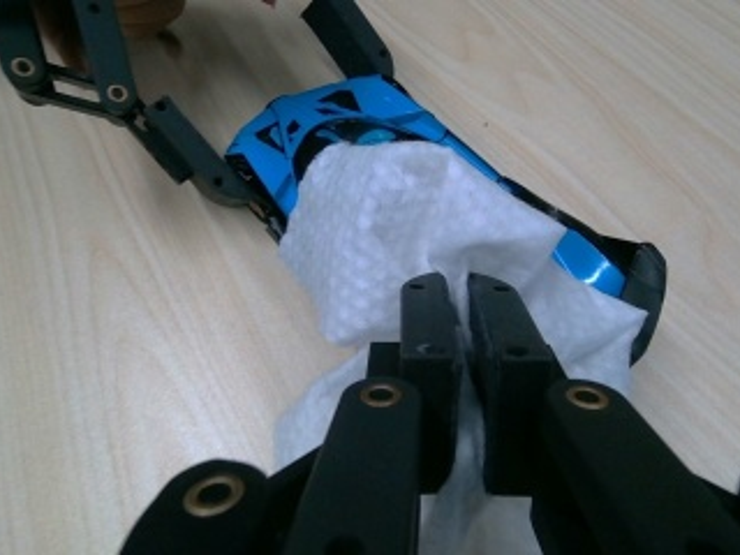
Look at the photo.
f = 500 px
Please tell me the depth of the spot at pixel (223, 86) as seen from the camera. Use a full sentence.
The spot at pixel (223, 86) is at a depth of 22.1 cm.
Can you tell how far the spot at pixel (572, 257) is from the camera? Use a full sentence.
In camera coordinates, the spot at pixel (572, 257) has a depth of 10.9 cm.
What's the z-distance of the spot at pixel (158, 121) from the camera? Use a full sentence.
From the viewpoint of this photo, the spot at pixel (158, 121) is 15.5 cm away.
What depth does the camera see the spot at pixel (597, 174) at? Use a full sentence.
The distance from the camera to the spot at pixel (597, 174) comes out to 17.9 cm.
how far between the spot at pixel (690, 315) and the spot at pixel (130, 396)
Use a full sentence.
As the crow flies, the spot at pixel (690, 315) to the spot at pixel (130, 396) is 16.9 cm.
